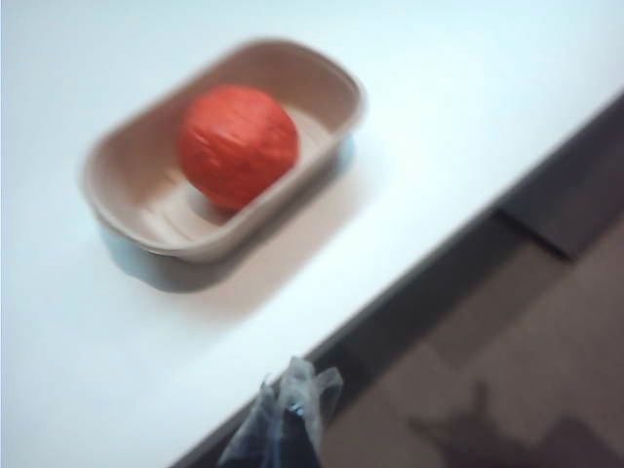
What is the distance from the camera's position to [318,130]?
1.124 ft

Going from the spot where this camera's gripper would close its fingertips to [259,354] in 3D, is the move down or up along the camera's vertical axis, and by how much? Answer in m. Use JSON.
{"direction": "down", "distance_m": 0.032}

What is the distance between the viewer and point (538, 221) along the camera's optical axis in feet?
3.539

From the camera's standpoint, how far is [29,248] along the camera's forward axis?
0.961ft

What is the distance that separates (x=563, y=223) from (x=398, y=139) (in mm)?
906

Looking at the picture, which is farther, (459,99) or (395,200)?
(459,99)

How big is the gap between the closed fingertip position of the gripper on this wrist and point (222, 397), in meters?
0.166

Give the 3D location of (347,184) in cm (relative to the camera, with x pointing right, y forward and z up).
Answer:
(2.0, 32.0, 3.7)

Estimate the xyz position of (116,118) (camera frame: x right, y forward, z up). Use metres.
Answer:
(-0.160, 0.349, 0.092)

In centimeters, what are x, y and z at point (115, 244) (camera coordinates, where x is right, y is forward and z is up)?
(-13.6, 29.5, -0.6)

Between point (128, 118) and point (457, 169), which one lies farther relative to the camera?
point (457, 169)

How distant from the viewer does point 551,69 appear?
1.250 feet

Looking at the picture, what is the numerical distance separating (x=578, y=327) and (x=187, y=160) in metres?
0.968

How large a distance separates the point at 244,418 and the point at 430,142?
0.767ft

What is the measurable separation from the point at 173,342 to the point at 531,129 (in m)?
0.303

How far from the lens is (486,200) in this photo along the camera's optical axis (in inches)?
12.32

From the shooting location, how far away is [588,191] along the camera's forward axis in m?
1.113

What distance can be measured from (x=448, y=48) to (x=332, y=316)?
269 mm

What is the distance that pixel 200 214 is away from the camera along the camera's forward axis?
0.303 metres

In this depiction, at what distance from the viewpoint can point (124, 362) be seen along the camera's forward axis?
0.838 feet

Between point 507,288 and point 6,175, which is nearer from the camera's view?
point 6,175

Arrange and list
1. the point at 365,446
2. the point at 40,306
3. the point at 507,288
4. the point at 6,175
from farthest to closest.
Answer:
1. the point at 507,288
2. the point at 365,446
3. the point at 6,175
4. the point at 40,306

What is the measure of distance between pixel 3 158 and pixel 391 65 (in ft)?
1.029

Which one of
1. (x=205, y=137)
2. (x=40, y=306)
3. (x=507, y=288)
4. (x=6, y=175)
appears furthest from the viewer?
(x=507, y=288)

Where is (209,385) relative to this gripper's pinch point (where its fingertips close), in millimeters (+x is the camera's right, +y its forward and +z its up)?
(-53, 154, -46)

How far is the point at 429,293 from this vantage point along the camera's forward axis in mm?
995

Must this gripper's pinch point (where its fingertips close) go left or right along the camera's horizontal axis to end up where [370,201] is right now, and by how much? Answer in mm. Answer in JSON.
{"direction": "right", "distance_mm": 45}
